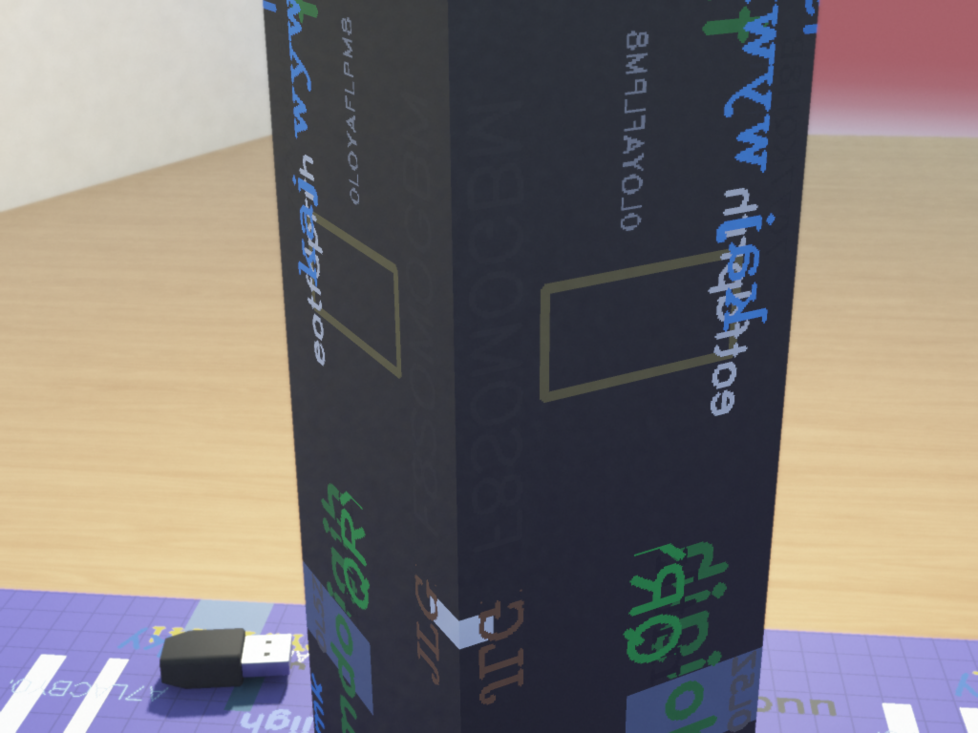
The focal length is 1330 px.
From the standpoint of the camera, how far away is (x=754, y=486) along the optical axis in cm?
23.5

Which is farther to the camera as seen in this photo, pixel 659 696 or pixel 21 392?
pixel 21 392

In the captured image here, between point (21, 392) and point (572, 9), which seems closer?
point (572, 9)

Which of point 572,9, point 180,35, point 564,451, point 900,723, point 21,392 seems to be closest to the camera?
point 572,9

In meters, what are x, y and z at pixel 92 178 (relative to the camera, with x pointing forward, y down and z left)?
(4.024, -0.573, 1.205)

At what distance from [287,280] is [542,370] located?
0.235 ft

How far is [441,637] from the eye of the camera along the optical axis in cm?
22.0

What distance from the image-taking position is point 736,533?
0.776ft

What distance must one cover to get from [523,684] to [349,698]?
6.0 centimetres

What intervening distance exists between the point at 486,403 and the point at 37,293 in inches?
123.00

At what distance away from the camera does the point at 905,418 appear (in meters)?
2.461

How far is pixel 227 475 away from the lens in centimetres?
226.7

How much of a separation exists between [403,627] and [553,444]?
5.0 centimetres

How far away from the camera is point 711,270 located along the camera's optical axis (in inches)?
8.36

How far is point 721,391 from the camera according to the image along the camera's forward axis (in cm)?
22.3

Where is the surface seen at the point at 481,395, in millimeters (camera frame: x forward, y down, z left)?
(199, 4, 1)

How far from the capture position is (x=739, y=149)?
0.207 metres

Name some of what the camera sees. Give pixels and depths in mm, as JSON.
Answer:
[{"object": "plug", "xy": [223, 658], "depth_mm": 332}]
